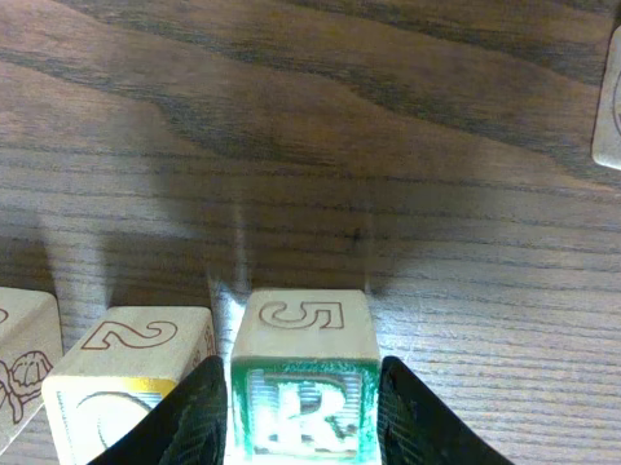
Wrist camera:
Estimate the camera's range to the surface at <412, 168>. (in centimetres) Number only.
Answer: 10.0
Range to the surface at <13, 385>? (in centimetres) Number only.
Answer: 9.5
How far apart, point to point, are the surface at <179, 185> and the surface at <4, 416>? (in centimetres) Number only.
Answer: 6.6
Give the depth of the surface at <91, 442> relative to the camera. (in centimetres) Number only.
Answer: 8.9
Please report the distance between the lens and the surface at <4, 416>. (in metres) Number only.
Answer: 0.092
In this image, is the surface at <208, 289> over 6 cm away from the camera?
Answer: yes
